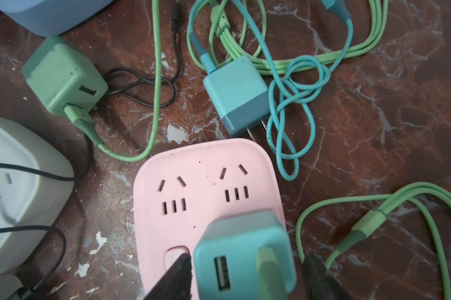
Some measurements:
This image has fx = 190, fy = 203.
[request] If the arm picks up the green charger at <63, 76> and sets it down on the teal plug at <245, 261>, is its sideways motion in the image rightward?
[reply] Yes.
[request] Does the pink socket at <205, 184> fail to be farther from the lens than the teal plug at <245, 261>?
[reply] No.
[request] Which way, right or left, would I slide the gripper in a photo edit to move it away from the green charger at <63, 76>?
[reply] Right.
